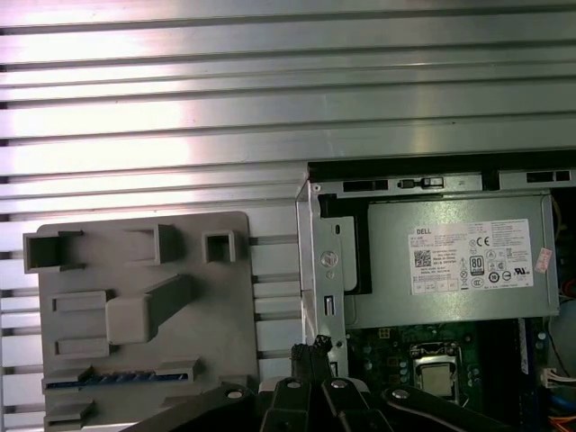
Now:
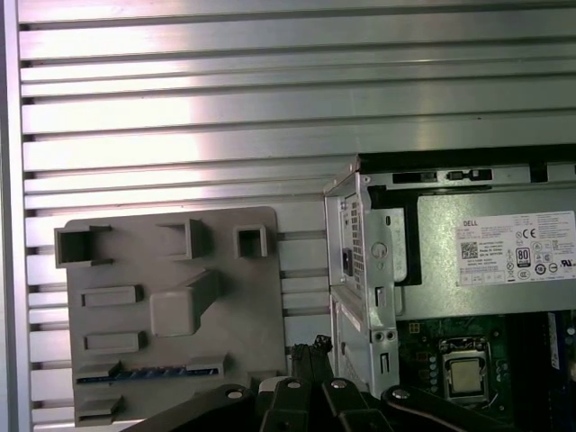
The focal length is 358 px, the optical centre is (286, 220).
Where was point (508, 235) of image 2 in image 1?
[462, 243]
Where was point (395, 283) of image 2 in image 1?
[345, 292]
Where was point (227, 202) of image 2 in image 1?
[200, 207]
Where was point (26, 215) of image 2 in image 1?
[0, 220]
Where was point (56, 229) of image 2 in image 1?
[25, 235]
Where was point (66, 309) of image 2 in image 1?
[38, 313]
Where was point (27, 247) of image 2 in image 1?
[0, 252]
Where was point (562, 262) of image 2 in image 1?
[515, 270]
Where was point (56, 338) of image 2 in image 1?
[28, 343]
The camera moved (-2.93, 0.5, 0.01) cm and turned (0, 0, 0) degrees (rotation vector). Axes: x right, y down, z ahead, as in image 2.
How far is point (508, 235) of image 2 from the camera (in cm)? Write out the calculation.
In image 1: (462, 243)
Lens distortion: small
With the camera's turn undone = (462, 243) rotated by (0, 0, 0) degrees = (462, 243)
Shift in x = 462 - 508 = -46 px
Pixels from centre = 462 - 286 = 176 px
Depth = (focal length * move right - pixels from centre * move ahead) / shift = (358 * (-2.93) - 176 * 0.01) / (-46) = (-1048.94 - 1.76) / (-46) = -1050.7 / (-46) = 22.8 cm
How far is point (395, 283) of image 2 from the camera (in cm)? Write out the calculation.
In image 1: (345, 292)
Lens distortion: small
With the camera's turn undone = (345, 292) rotated by (0, 0, 0) degrees = (345, 292)
Shift in x = 345 - 395 = -50 px
Pixels from centre = 345 - 286 = 59 px
Depth = (focal length * move right - pixels from centre * move ahead) / shift = (358 * (-2.93) - 59 * 0.01) / (-50) = (-1048.94 - 0.59) / (-50) = -1049.53 / (-50) = 21.0 cm
